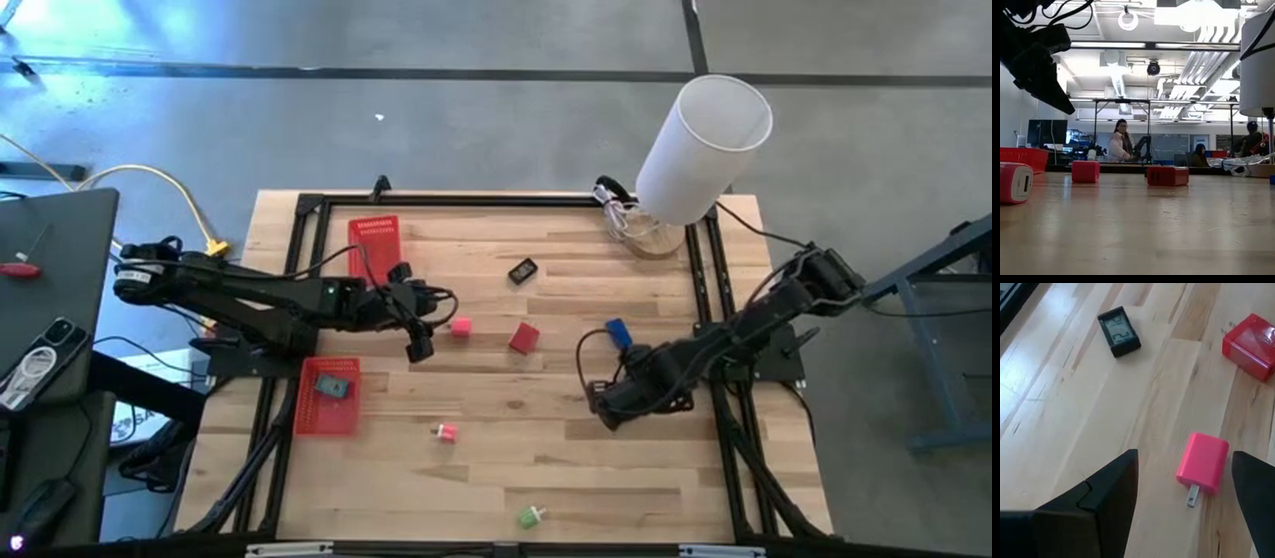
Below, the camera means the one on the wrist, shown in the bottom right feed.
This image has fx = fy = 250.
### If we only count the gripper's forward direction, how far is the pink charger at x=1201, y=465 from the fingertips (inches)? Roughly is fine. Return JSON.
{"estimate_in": 3}

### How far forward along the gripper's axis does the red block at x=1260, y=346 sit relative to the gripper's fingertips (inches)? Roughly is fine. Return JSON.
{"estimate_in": 6}

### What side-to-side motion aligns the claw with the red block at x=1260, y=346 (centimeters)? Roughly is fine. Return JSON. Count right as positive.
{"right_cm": 8}

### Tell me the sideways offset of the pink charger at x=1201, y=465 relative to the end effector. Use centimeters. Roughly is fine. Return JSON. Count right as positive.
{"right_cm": 2}

